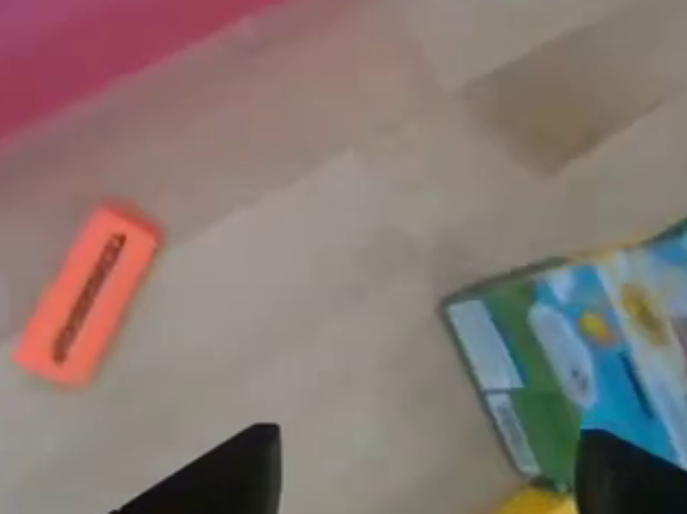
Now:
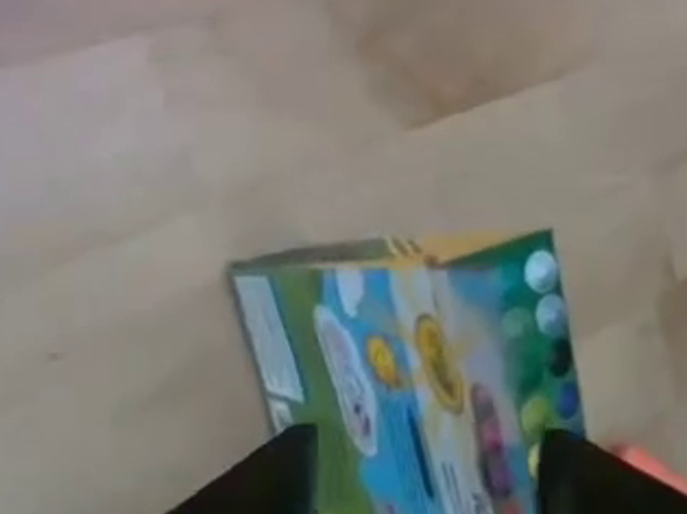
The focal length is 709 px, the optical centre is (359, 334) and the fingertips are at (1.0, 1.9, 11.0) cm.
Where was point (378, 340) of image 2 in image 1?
[590, 314]
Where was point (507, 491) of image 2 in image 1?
out of view
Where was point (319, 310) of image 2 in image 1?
[534, 308]
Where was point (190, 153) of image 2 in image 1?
[396, 223]
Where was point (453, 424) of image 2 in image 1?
[662, 353]
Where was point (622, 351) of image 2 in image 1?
out of view
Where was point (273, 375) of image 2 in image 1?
[490, 375]
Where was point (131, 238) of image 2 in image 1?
[367, 294]
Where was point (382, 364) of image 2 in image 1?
[596, 331]
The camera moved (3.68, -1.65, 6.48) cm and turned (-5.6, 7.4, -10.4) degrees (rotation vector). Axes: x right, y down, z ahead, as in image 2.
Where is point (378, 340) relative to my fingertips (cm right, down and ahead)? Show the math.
In image 1: (590, 314)
Lens distortion: small
Corrected for the turn = (590, 314) rotated by (5.6, -7.4, 10.4) degrees = (500, 279)
Disparity in x = 500 - 378 = 122 px
Pixels from centre = 500 - 359 = 141 px
Depth = (focal length * move right - pixels from centre * move ahead) / disparity = (709 * 3.68 - 141 * 6.48) / 122 = (2609.12 - 913.68) / 122 = 1695.44 / 122 = 13.9 cm
Right of the camera = (x - centre x) * depth / focal length = (378 - 359) * 13.9 / 709 = 0.4 cm
Down from the camera = (y - centre y) * depth / focal length = (340 - 334) * 13.9 / 709 = 0.1 cm
Offset = (right, down, depth) - fingertips = (0.4, 0.1, 13.9) - (1.0, 1.9, 11.0) = (-0.6, -1.8, 2.9) cm
If I closed now, would that point be between the fingertips? no
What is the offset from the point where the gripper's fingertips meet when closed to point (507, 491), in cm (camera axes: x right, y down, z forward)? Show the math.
In image 1: out of view, so can't triangulate
Depth by eye: about 11.5 cm
Right of the camera = (x - centre x) * depth / focal length = (507 - 359) * 11.5 / 709 = 2.4 cm
Down from the camera = (y - centre y) * depth / focal length = (491 - 334) * 11.5 / 709 = 2.5 cm
Offset = (right, down, depth) - fingertips = (2.4, 2.5, 11.5) - (1.0, 1.9, 11.0) = (1.4, 0.6, 0.5) cm
If I closed now, would that point be between the fingertips? yes
